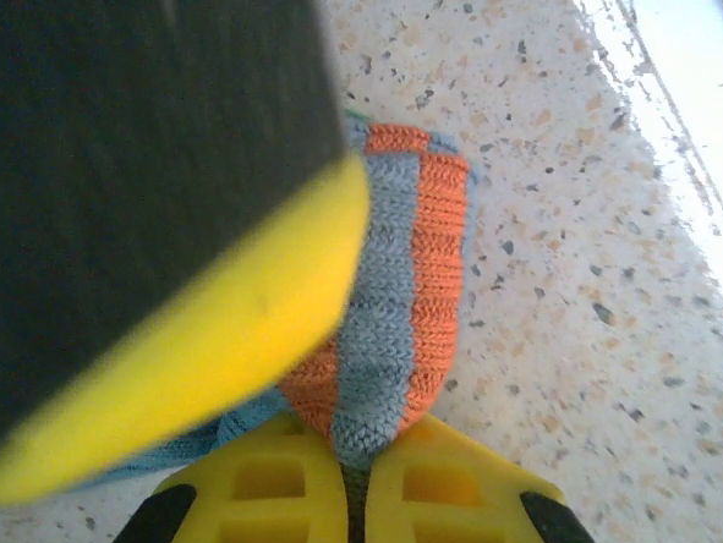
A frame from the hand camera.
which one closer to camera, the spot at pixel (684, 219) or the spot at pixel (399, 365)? The spot at pixel (399, 365).
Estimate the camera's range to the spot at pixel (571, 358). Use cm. Around 11 cm.
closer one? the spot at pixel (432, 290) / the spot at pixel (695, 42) The spot at pixel (432, 290).
